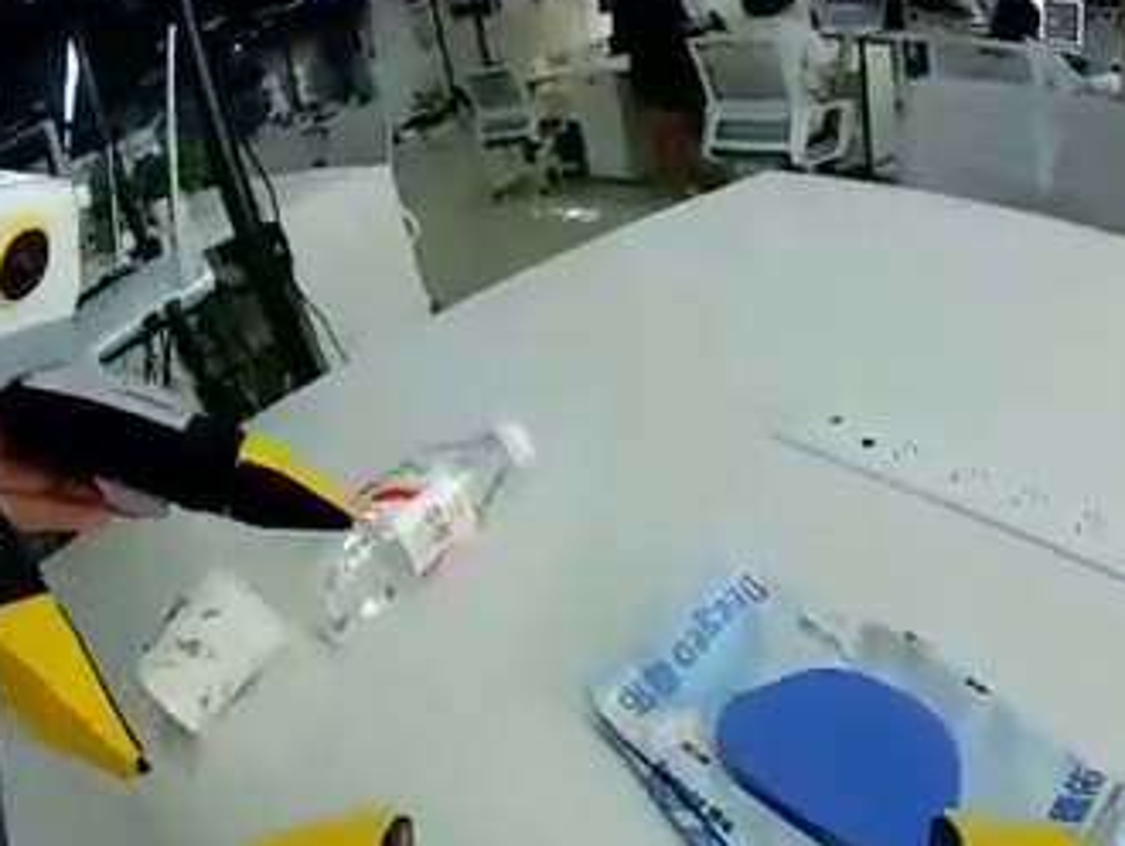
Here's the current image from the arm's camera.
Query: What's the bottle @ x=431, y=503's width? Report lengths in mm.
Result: 56 millimeters
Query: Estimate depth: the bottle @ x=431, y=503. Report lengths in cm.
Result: 40 centimeters
